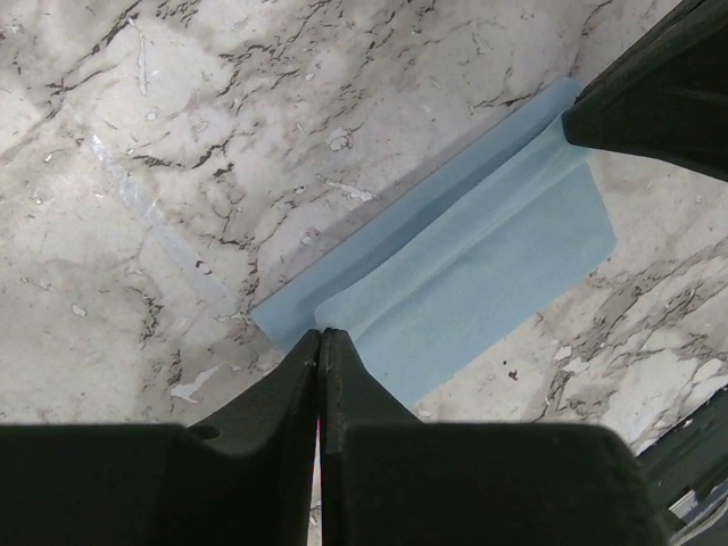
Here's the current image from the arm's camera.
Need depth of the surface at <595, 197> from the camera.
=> 19.9 centimeters.
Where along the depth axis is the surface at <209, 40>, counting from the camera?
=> 14.3 centimeters.
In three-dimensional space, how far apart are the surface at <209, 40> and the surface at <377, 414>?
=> 12.0 centimeters.
